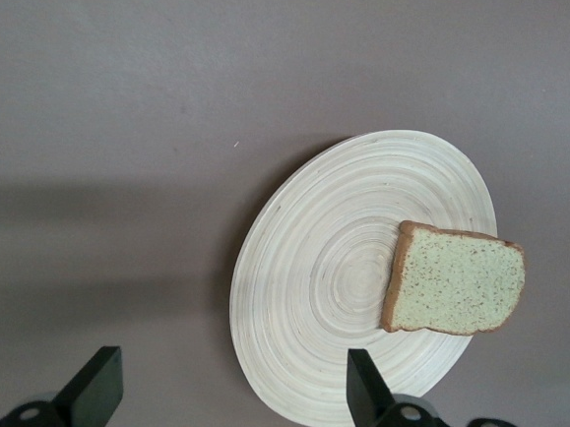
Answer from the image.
By how much, and which way, is the plate at <327, 296> off to the side of the gripper?
Best guess: 0.076 m right.
What's the remaining forward stroke to the plate at <327, 296>?
I'd say 0.208 m.
